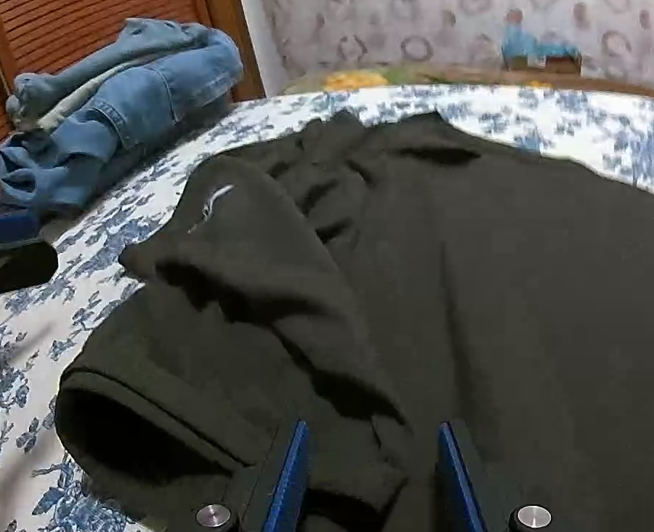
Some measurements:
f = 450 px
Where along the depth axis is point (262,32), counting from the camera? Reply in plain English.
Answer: Roughly 86.3 inches from the viewpoint.
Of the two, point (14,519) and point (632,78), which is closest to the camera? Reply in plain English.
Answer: Should be point (14,519).
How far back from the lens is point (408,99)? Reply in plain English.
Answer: Maybe 14.9 inches.
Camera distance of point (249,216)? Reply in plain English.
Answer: Roughly 8.5 inches.
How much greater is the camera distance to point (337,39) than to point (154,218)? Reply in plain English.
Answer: Depth difference is 70.1 inches.
